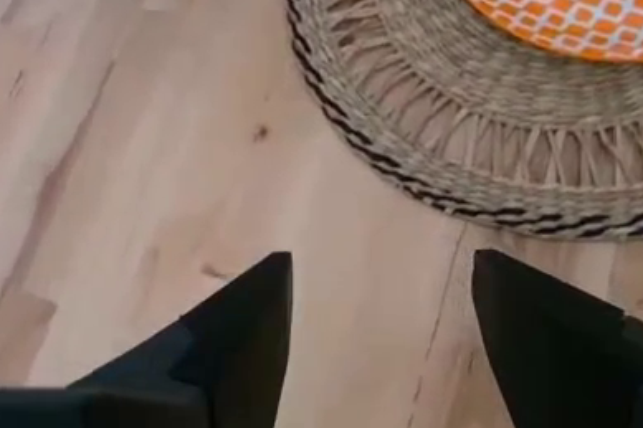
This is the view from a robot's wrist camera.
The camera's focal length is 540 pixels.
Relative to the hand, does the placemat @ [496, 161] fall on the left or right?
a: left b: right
b: right
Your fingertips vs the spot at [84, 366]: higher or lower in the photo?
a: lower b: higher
b: higher
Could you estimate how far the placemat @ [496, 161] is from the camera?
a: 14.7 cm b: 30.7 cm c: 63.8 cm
b: 30.7 cm
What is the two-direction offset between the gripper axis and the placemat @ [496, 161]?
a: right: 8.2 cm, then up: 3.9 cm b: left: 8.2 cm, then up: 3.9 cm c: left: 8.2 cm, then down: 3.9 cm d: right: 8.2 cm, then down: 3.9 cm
d: right: 8.2 cm, then down: 3.9 cm
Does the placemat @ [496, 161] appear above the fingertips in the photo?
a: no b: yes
b: yes
